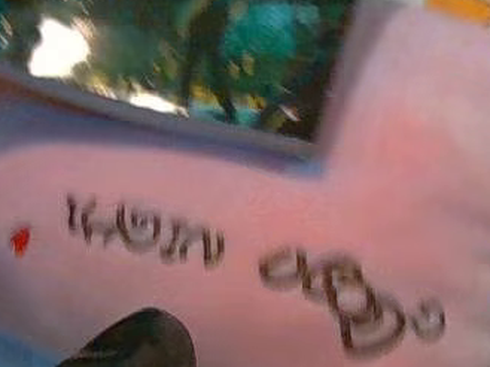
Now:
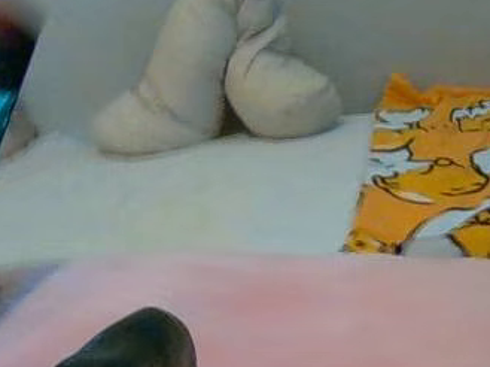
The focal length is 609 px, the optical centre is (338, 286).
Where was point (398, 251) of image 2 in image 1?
hidden
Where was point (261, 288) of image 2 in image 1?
out of view
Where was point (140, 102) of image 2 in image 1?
out of view
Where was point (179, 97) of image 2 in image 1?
out of view
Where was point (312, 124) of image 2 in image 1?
out of view
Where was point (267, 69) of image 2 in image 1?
out of view
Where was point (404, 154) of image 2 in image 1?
out of view
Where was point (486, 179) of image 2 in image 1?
out of view
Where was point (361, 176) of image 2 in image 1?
out of view
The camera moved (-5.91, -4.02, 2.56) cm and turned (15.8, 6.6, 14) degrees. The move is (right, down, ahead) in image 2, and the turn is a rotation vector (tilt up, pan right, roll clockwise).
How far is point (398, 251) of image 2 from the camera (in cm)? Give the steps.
Same point in image 1: hidden, so can't triangulate
Depth by eye ≈ 59.4 cm
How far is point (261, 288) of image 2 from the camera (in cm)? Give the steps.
Same point in image 1: out of view, so can't triangulate
Depth by eye ≈ 26.8 cm
